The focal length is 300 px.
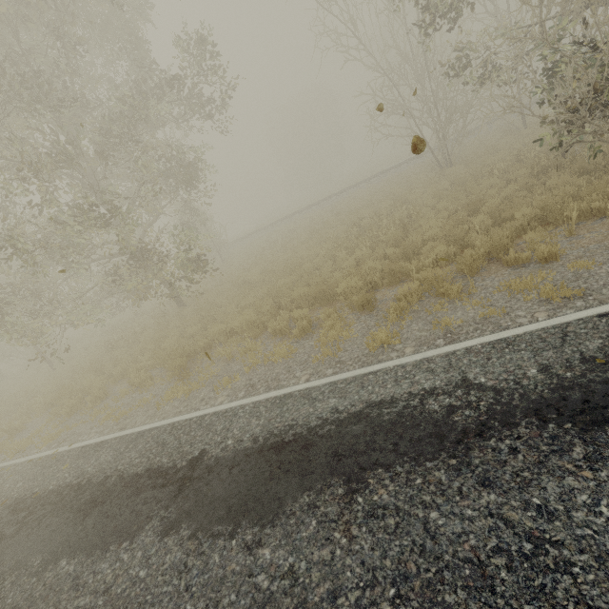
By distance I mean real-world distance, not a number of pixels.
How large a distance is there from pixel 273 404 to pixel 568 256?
6073 millimetres

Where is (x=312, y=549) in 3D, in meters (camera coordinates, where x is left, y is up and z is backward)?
(-0.08, -2.32, -2.88)

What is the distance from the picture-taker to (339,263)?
35.6 feet

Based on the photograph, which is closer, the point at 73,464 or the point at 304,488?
the point at 304,488

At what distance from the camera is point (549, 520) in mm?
2338

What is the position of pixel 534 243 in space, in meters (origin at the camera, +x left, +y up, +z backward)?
(-4.77, 1.27, -6.32)

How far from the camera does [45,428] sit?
971cm

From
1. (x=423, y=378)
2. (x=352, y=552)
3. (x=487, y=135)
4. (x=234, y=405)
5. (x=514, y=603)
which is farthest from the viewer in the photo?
(x=487, y=135)

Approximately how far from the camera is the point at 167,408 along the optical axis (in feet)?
23.8

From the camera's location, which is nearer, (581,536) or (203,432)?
(581,536)

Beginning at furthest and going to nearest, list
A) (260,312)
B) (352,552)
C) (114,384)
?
1. (114,384)
2. (260,312)
3. (352,552)

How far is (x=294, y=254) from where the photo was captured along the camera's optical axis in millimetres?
14664

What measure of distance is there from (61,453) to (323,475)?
23.7ft

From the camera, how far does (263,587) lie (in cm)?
278

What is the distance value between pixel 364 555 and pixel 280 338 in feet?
18.5

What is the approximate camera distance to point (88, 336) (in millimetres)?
20078

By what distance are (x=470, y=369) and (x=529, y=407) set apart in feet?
2.91

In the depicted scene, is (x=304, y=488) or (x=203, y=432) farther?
(x=203, y=432)

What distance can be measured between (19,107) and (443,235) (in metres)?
12.7

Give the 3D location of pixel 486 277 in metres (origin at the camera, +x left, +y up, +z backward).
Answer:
(-3.75, 0.56, -6.26)

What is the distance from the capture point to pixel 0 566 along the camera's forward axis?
4.55m

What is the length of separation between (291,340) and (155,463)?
3.76 m
